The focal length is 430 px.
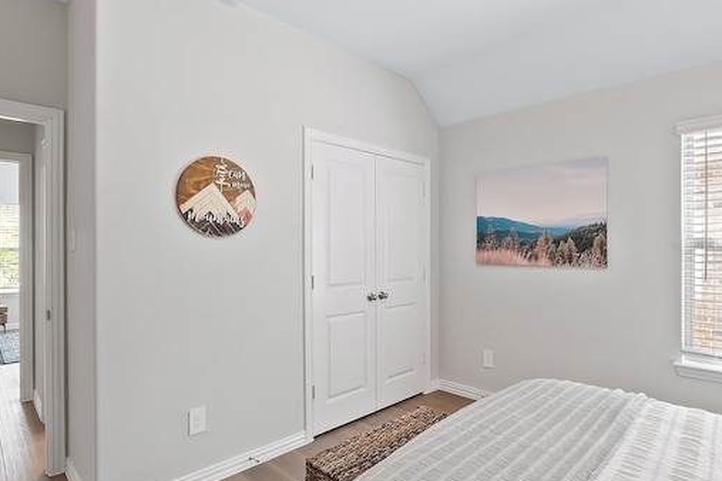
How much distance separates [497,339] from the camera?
133 inches

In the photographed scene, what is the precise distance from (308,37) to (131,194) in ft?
5.04

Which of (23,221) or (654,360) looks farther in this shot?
(23,221)

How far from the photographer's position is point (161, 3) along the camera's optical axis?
2.24 meters

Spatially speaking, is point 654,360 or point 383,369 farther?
point 383,369

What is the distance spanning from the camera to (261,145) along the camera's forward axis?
2.62 meters

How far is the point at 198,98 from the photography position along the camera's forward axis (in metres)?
2.36

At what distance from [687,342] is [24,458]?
4047mm

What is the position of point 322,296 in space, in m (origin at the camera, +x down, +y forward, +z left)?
(0.39, 2.94, 0.26)

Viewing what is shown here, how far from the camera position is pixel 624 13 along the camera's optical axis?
241 cm

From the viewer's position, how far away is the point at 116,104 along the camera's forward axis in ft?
6.85

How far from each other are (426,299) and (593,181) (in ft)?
5.31

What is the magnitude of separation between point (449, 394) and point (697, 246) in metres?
2.16

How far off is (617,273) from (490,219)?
1.01 meters

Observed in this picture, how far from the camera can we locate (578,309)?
115 inches

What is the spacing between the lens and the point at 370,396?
3.26 metres

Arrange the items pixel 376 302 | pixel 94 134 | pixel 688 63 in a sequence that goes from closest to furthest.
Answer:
pixel 94 134 < pixel 688 63 < pixel 376 302

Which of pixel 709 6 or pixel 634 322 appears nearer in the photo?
pixel 709 6

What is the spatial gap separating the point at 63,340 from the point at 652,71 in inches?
152

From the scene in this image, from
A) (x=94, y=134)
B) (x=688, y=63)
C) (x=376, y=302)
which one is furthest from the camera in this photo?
(x=376, y=302)

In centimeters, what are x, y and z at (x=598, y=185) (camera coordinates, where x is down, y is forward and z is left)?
(-37, 283, -162)

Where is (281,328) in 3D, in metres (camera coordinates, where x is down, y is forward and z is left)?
(0.55, 2.70, 0.49)

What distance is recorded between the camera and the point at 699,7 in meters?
2.22
